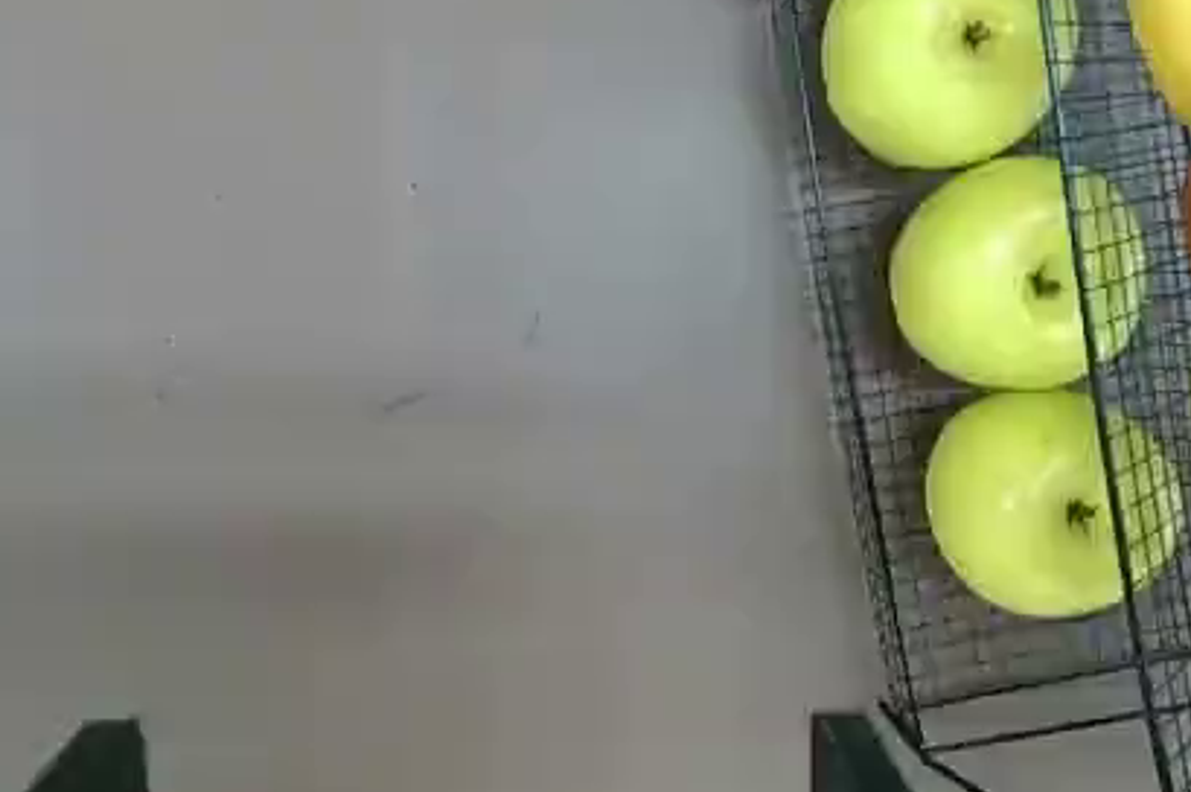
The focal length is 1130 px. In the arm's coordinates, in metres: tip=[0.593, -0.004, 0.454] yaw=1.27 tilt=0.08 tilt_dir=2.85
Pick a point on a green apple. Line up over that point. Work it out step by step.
Green apple: at (933, 48)
Going straight down, the gripper lands at: (539, 398)
Gap right in the picture: about 0.174 m
Gap up in the picture: about 0.163 m
Picture right, in the arm's axes = (cos(yaw), sin(yaw)) = (cos(1.27), sin(1.27)) = (0.296, 0.955)
Picture up, in the arm's axes = (-sin(yaw), cos(yaw)) = (-0.955, 0.296)
Move = gap right * picture right + gap up * picture up = 0.174 * (0.296, 0.955) + 0.163 * (-0.955, 0.296) = (-0.104, 0.214) m
New position = tip + move = (0.593, -0.004) + (-0.104, 0.214) = (0.489, 0.210) m
Distance to move = sqrt((-0.104)^2 + 0.214^2) = 0.238 m
Lined up before moving (within 0.02 m)? 0.238 >= 0.02, so no
